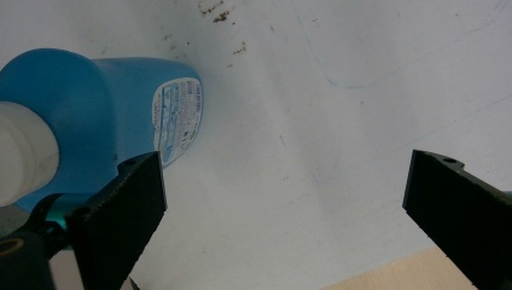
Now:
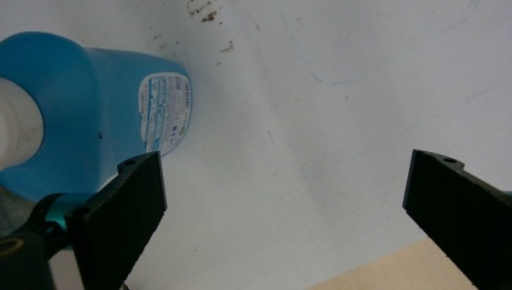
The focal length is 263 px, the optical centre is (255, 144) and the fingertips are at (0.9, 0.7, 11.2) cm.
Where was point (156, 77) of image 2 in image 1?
[169, 85]
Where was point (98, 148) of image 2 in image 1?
[113, 167]
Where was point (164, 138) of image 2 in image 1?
[176, 144]
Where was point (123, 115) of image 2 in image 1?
[137, 130]
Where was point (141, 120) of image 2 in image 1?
[155, 131]
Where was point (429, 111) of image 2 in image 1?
[447, 118]
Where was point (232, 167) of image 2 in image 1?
[242, 171]
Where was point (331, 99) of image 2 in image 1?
[346, 104]
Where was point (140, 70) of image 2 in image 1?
[153, 80]
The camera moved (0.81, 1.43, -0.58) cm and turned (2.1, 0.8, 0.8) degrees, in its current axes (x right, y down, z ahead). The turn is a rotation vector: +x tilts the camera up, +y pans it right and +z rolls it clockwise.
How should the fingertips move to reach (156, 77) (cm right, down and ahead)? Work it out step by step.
In image 1: (169, 85)
Lens distortion: small
Corrected for the turn = (169, 85) rotated by (-2.1, -0.8, -0.8) degrees = (165, 96)
Parallax in y = 96 - 77 = 19 px
Pixels from centre = 96 - 144 = -48 px
Depth = (focal length * move down - pixels from centre * move ahead) / parallax = (263 * 1.43 - (-48) * (-0.58)) / 19 = (376.09 - 27.84) / 19 = 348.25 / 19 = 18.3 cm
Right of the camera = (x - centre x) * depth / focal length = (156 - 255) * 18.3 / 263 = -6.9 cm
Down from the camera = (y - centre y) * depth / focal length = (77 - 144) * 18.3 / 263 = -4.7 cm
Offset = (right, down, depth) - fingertips = (-6.9, -4.7, 18.3) - (0.9, 0.7, 11.2) = (-7.8, -5.4, 7.1) cm
Between the fingers? no
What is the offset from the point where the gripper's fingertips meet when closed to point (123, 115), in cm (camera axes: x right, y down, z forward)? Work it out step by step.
In image 1: (137, 130)
Lens distortion: small
Corrected for the turn = (137, 130) rotated by (-2.1, -0.8, -0.8) degrees = (133, 141)
Parallax in y = 141 - 115 = 26 px
Pixels from centre = 141 - 144 = -3 px
Depth = (focal length * move down - pixels from centre * move ahead) / parallax = (263 * 1.43 - (-3) * (-0.58)) / 26 = (376.09 - 1.74) / 26 = 374.35 / 26 = 14.4 cm
Right of the camera = (x - centre x) * depth / focal length = (123 - 255) * 14.4 / 263 = -7.2 cm
Down from the camera = (y - centre y) * depth / focal length = (115 - 144) * 14.4 / 263 = -1.6 cm
Offset = (right, down, depth) - fingertips = (-7.2, -1.6, 14.4) - (0.9, 0.7, 11.2) = (-8.1, -2.3, 3.2) cm
Between the fingers? no
